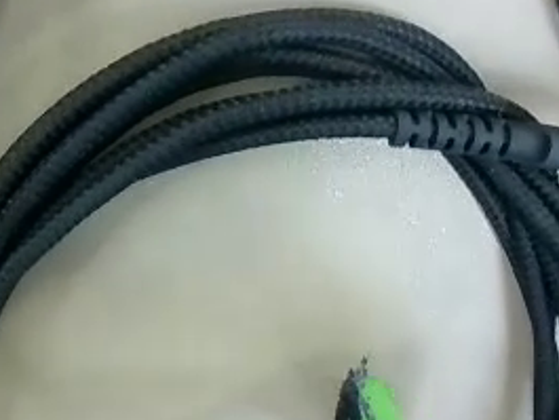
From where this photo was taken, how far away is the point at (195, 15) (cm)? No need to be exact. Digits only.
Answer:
13
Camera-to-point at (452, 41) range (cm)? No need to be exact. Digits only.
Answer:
14
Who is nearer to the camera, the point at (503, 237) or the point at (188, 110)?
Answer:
point at (188, 110)
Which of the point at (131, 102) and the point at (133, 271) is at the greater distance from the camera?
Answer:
point at (133, 271)
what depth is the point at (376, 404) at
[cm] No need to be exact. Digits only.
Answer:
13
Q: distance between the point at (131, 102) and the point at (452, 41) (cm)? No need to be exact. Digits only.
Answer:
6
